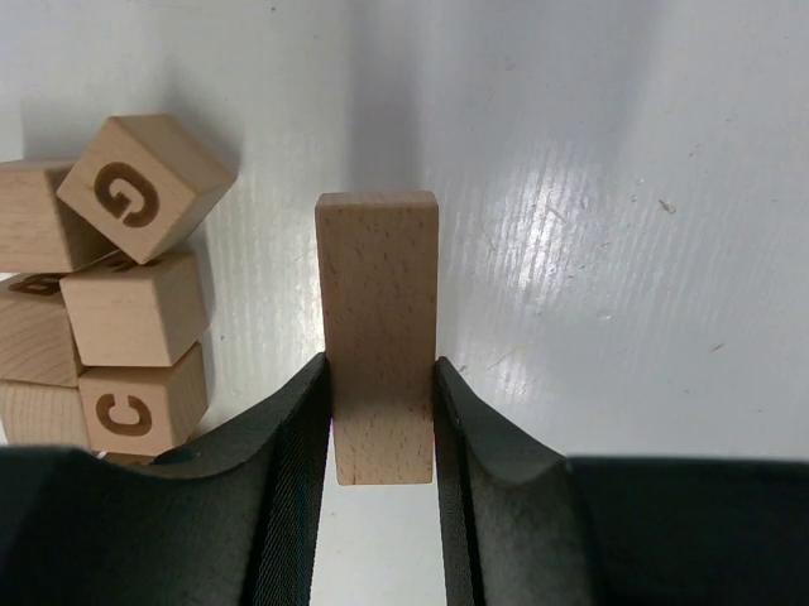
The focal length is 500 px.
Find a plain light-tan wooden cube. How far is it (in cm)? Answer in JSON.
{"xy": [377, 239], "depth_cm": 11.4}
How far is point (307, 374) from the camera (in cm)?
12.5
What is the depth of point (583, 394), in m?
0.188
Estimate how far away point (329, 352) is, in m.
0.129
